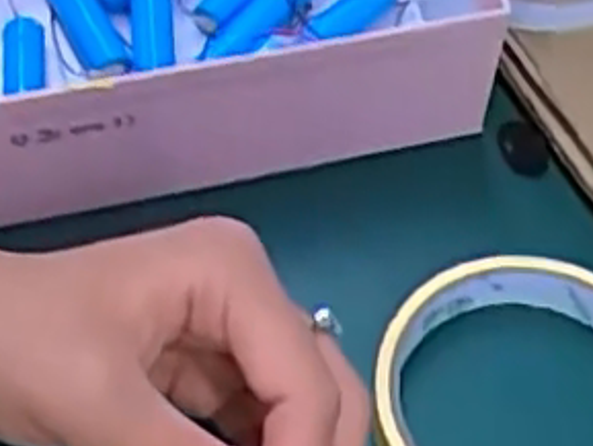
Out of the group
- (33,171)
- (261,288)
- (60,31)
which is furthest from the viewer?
(60,31)

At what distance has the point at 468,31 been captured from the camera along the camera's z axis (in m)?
0.366

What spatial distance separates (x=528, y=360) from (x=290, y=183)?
3.65 inches

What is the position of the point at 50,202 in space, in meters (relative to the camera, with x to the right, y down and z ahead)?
(-0.075, -0.006, 0.381)

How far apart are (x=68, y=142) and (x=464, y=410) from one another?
0.145 meters

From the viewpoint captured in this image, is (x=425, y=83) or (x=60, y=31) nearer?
(x=425, y=83)

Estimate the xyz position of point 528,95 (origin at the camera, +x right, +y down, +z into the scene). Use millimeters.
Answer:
(75, -41, 404)

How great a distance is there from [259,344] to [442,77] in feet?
0.435

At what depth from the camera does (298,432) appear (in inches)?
10.95

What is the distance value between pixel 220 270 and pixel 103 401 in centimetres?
4.1

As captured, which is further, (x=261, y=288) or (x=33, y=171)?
(x=33, y=171)

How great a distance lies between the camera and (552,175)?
407mm

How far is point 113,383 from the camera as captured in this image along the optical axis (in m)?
0.267

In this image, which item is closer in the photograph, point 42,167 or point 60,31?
point 42,167

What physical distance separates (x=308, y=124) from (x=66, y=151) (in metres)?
0.073

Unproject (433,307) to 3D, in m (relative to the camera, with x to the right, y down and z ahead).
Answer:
(0.039, 0.024, 0.361)

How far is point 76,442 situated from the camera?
0.269m

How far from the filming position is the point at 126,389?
27.0 cm

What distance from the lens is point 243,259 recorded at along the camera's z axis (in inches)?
11.36

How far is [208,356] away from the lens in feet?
1.031

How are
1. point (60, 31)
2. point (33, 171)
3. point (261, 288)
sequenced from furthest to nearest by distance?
point (60, 31), point (33, 171), point (261, 288)

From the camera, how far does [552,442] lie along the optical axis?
0.381 meters
